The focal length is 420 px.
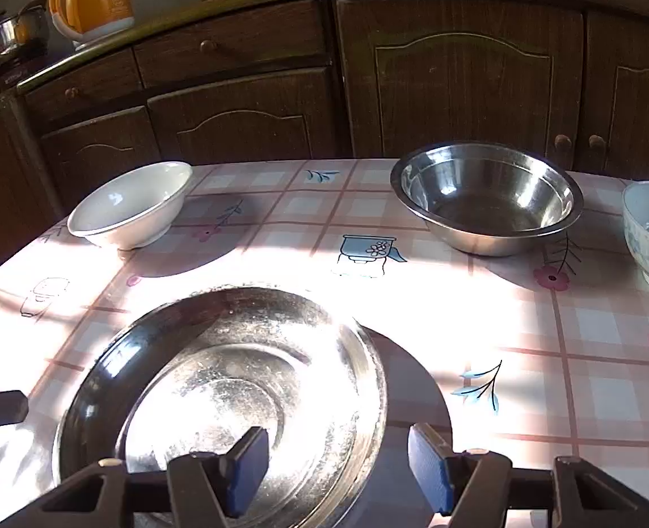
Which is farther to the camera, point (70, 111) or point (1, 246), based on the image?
point (1, 246)

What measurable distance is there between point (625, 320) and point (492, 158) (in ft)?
0.673

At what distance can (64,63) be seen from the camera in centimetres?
72.6

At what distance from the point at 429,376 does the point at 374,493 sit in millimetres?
85

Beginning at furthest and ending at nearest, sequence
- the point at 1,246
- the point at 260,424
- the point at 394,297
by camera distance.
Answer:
the point at 1,246 → the point at 394,297 → the point at 260,424

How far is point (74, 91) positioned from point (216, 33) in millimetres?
373

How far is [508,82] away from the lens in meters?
0.561

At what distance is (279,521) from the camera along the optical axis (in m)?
0.186

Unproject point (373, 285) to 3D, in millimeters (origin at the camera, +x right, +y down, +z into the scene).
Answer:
(38, 17, 328)

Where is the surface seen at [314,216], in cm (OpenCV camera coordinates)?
(-1.1, -4.9, 42.6)

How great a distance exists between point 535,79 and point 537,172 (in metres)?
0.286

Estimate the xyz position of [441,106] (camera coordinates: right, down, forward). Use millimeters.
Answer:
(180, -254, 620)

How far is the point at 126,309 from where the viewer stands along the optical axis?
1.166 feet

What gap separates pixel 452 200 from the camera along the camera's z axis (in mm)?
393

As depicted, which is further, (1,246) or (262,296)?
(1,246)

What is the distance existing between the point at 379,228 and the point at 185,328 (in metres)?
0.197

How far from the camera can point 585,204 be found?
1.273 feet

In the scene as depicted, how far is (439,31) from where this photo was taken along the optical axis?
552 mm

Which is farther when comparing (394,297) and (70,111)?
(70,111)

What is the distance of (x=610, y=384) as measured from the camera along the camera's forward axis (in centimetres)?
22.2

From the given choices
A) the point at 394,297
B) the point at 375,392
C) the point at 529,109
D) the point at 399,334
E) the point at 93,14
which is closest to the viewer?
the point at 375,392

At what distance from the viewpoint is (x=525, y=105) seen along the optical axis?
57.3 centimetres

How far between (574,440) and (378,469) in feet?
0.385
